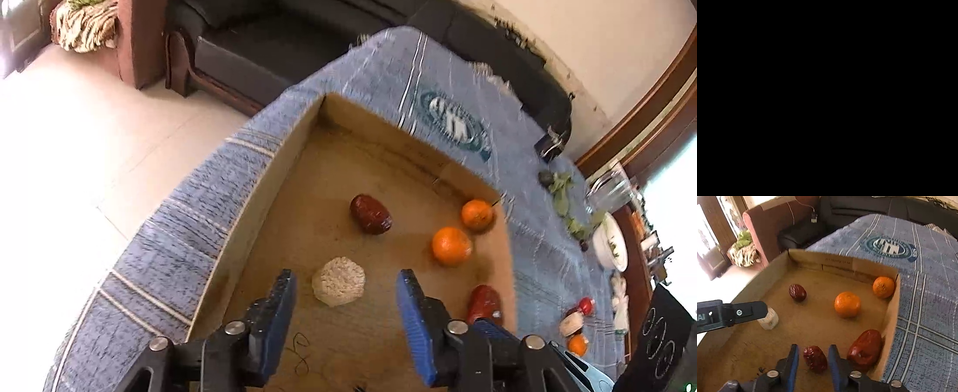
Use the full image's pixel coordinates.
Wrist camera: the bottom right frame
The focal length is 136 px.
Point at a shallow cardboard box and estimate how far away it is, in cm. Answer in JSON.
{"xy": [891, 324], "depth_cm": 12.3}
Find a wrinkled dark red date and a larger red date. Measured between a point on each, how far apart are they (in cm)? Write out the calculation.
Wrinkled dark red date: at (815, 358), depth ≈ 12.8 cm
Larger red date: at (865, 350), depth ≈ 11.6 cm
Offset across the image ≈ 4.7 cm
Depth offset = 12.8 − 11.6 = 1.2 cm
Distance = √(offset across the image² + depth offset²) = √(4.7² + 1.2²) = 4.9 cm
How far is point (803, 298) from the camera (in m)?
0.19
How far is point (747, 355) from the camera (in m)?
0.16
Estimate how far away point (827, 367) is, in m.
0.13
